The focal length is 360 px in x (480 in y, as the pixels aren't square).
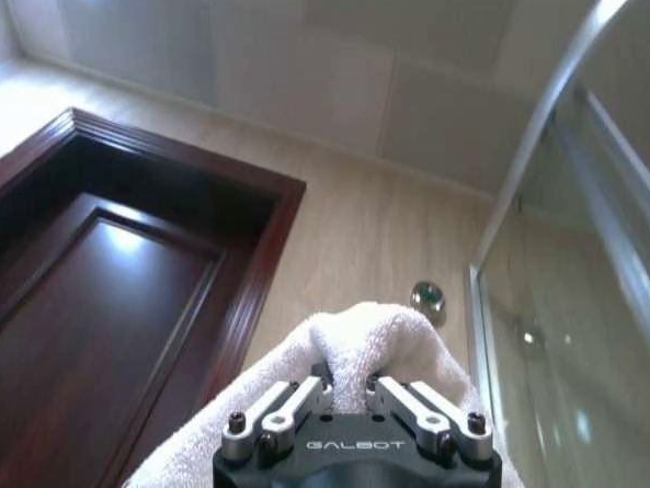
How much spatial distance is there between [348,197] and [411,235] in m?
0.23

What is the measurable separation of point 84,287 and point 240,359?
516mm

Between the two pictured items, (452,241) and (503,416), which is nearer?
(503,416)

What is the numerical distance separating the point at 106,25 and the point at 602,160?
151.2 cm

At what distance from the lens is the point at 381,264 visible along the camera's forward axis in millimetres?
1018

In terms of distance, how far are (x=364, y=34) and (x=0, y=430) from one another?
46.40 inches

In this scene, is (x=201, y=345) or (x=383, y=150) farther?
(x=383, y=150)

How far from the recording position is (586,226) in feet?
1.91

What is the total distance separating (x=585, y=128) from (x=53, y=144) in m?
1.40

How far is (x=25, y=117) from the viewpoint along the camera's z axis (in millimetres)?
1202

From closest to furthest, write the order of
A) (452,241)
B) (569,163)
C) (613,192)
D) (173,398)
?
(613,192), (569,163), (173,398), (452,241)

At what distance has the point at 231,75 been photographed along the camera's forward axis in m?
1.27

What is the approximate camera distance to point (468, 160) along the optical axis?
1227mm

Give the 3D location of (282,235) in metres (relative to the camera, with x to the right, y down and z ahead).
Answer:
(-0.122, -0.019, 1.017)

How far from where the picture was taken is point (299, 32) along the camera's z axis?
1.16 metres

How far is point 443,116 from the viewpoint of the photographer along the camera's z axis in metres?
1.18

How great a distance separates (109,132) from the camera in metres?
1.17

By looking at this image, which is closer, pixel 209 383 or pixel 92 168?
pixel 209 383

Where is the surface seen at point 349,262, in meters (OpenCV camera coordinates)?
(0.068, 0.039, 1.005)

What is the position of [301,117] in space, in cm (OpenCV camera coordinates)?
(-8.3, -34.1, 129.0)

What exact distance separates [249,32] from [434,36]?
1.951ft

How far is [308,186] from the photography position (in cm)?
118.5

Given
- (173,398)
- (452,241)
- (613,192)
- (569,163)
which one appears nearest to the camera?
(613,192)
